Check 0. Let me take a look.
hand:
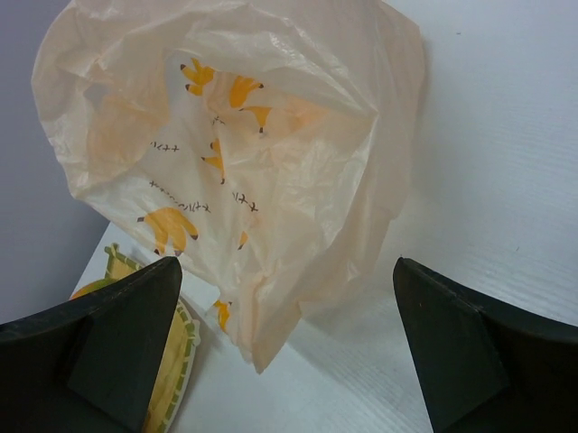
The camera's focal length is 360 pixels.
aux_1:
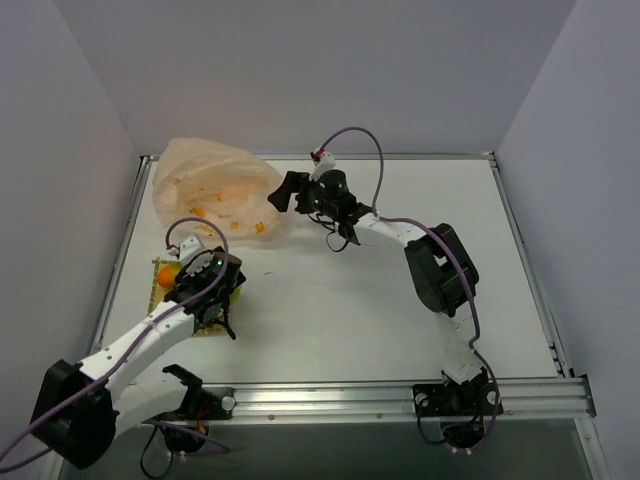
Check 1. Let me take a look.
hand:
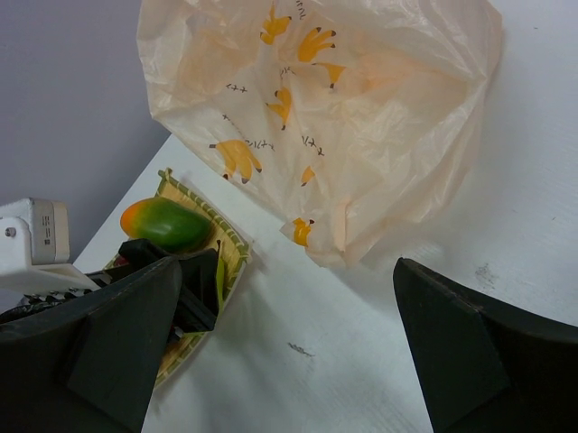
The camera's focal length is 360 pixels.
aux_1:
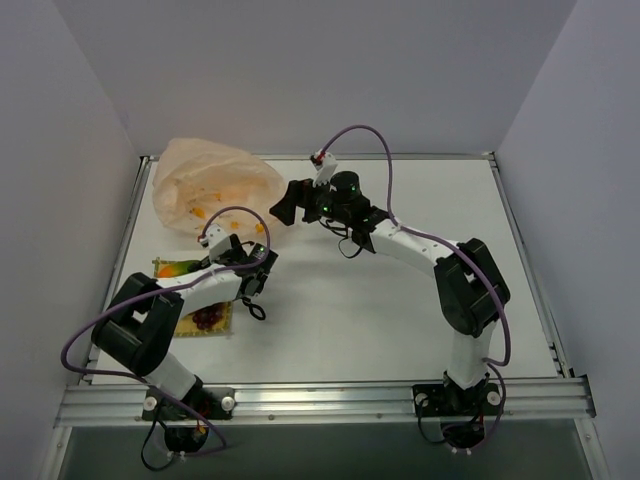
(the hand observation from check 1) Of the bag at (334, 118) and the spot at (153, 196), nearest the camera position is the bag at (334, 118).
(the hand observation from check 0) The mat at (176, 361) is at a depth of 34.7 cm.
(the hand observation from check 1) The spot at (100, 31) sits 48.8 cm from the camera.
